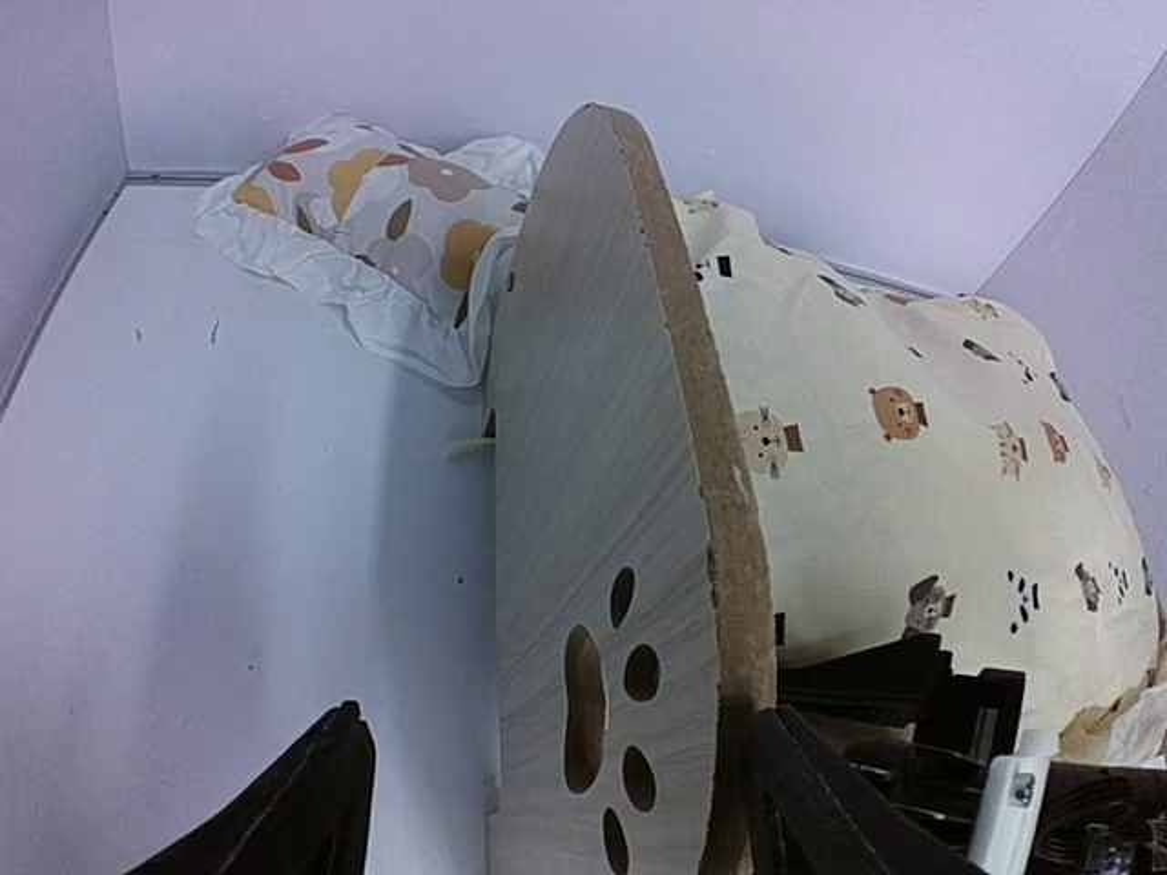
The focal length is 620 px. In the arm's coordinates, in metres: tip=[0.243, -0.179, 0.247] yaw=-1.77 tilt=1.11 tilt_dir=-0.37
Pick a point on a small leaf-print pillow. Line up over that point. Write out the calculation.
Small leaf-print pillow: pixel (365, 212)
Going straight down, the gripper lands at: (415, 794)
Gap right in the image ≈ -0.100 m
Gap up in the image ≈ 0.377 m
Image right, in the arm's axes = (cos(yaw), sin(yaw)) = (cos(-1.77), sin(-1.77)) = (-0.198, -0.980)
Image up, in the arm's axes = (-sin(yaw), cos(yaw)) = (0.980, -0.198)
Move = gap right · image right + gap up · image up = -0.100 · (-0.198, -0.980) + 0.377 · (0.980, -0.198) = (0.389, 0.023) m
New position = tip + move = (0.243, -0.179) + (0.389, 0.023) = (0.632, -0.156) m
Length of the move = √(0.389² + 0.023²) = 0.390 m
Lined up to begin with (within 0.02 m)? 0.390 ≥ 0.02, so no
